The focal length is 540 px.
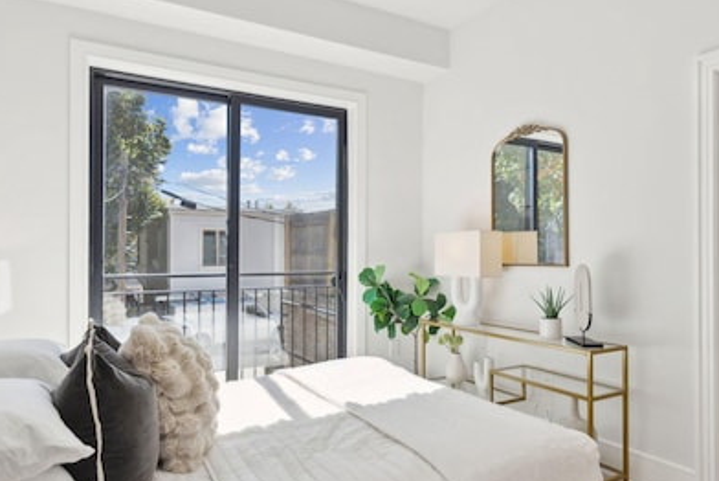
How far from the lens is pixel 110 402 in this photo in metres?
1.35

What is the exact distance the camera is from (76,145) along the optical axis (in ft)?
9.97

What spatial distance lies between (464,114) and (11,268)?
296cm

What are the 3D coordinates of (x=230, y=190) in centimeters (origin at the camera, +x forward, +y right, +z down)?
(367, -86, -34)

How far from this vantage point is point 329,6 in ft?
11.6

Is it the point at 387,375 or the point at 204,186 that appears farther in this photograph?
the point at 204,186

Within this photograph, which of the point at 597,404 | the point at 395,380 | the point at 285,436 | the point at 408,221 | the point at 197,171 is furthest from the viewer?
the point at 408,221

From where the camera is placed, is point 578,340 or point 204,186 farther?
point 204,186

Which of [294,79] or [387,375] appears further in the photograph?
[294,79]

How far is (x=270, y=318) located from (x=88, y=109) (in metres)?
1.75

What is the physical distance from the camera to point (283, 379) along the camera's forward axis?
258cm

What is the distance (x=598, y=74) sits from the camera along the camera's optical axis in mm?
2934

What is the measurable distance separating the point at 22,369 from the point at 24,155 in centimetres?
170

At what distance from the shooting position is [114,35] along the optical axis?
3.14 m

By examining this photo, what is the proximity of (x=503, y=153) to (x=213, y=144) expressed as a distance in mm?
1924

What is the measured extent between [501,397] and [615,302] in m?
1.04

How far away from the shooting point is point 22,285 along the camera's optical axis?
9.49 feet

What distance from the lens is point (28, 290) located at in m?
2.90

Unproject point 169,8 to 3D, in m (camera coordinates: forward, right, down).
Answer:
(3.04, -1.05, -1.29)

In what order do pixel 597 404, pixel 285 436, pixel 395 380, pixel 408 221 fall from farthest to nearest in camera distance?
pixel 408 221 → pixel 597 404 → pixel 395 380 → pixel 285 436

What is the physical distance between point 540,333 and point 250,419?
173cm

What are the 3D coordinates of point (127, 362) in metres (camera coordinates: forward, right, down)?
(1.60, -0.67, 0.35)

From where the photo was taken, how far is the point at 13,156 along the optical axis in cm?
288
